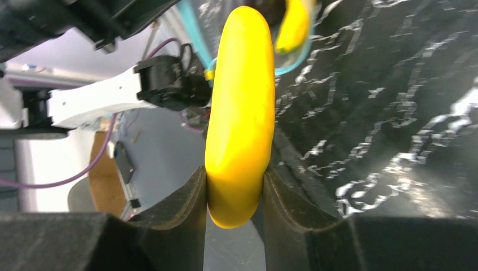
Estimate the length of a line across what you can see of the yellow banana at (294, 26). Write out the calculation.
Actual size ≈ 3.0 cm
Opposite edges: (281, 23), (307, 29)
Size in the image = sqrt((307 - 281)^2 + (29 - 23)^2) = 27 px
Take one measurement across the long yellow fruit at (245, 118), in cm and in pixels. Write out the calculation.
Actual size ≈ 3.5 cm
Opposite edges: (210, 114), (274, 122)
Size in the image = sqrt((274 - 210)^2 + (122 - 114)^2) = 64 px
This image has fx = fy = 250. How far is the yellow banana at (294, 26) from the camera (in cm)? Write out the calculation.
Distance = focal length * actual size / size in the image = 250 * 3.0 / 27 = 27.8 cm
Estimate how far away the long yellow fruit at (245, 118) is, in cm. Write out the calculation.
Distance = focal length * actual size / size in the image = 250 * 3.5 / 64 = 13.7 cm
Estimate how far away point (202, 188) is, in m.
0.110
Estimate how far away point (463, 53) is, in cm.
23.6
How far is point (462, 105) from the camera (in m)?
0.237
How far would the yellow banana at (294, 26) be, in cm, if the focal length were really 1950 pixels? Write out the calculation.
Distance = focal length * actual size / size in the image = 1950 * 3.0 / 27 = 216.7 cm
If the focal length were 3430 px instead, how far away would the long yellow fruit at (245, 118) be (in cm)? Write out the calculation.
Distance = focal length * actual size / size in the image = 3430 * 3.5 / 64 = 187.6 cm
